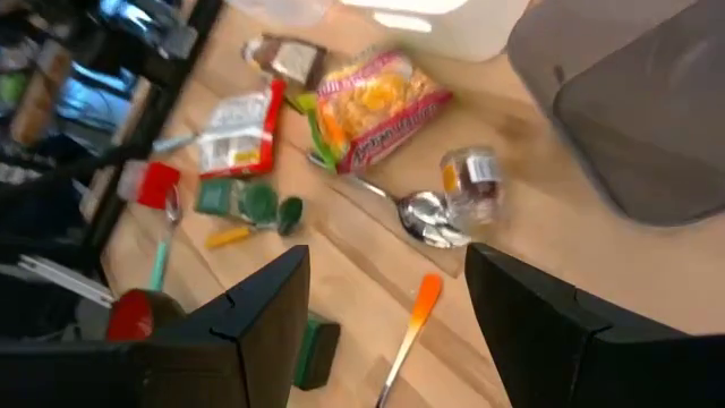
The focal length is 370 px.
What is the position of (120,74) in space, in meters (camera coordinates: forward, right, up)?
(0.561, -0.369, 0.196)

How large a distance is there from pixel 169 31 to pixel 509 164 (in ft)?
2.046

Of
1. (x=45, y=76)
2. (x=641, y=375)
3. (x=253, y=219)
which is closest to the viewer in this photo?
(x=641, y=375)

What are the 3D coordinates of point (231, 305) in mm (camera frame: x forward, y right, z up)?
(69, -24, -19)

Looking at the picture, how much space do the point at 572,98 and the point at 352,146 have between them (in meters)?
0.168

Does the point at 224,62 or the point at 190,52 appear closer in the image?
the point at 224,62

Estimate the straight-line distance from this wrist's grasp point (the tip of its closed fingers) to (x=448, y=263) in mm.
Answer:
191

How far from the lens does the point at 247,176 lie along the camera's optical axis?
17.52 inches

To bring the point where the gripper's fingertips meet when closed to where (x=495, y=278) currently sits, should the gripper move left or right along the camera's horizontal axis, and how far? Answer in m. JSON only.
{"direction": "right", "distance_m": 0.021}

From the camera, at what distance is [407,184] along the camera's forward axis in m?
0.327

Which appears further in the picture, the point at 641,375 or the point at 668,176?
the point at 668,176

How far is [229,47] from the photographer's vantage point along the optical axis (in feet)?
1.857

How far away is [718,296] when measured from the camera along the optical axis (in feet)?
0.646

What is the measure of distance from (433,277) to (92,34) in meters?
0.568

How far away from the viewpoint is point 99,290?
0.601m

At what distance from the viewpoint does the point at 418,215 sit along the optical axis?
30.5 centimetres

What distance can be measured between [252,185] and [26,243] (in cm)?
46.3

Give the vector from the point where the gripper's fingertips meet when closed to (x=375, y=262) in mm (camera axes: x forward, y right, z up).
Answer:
(218, 3, -35)

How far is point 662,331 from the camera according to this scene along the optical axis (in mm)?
61

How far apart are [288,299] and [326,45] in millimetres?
405

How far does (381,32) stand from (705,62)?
267mm

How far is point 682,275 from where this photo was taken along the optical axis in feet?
0.679

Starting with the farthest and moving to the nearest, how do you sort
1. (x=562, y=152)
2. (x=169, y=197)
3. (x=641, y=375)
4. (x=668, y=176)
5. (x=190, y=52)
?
(x=190, y=52)
(x=169, y=197)
(x=562, y=152)
(x=668, y=176)
(x=641, y=375)

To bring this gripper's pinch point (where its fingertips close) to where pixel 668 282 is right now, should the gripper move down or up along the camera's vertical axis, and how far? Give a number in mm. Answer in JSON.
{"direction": "down", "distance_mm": 28}

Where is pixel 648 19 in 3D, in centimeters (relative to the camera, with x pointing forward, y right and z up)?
(24.5, 19.3, 12.2)

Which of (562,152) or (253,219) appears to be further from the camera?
(253,219)

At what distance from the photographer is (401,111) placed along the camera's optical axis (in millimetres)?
300
